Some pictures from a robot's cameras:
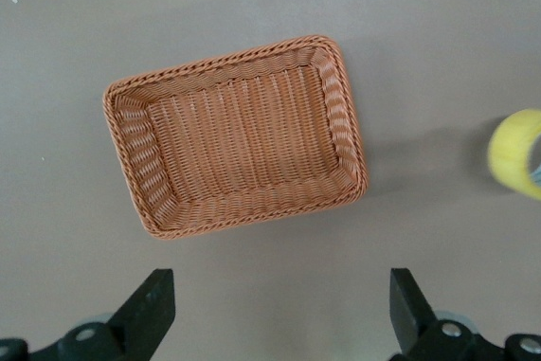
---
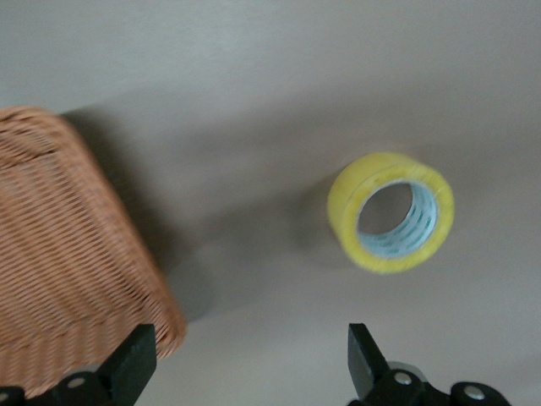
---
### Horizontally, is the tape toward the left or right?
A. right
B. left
A. right

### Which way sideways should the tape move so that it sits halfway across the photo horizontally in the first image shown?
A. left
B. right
A. left

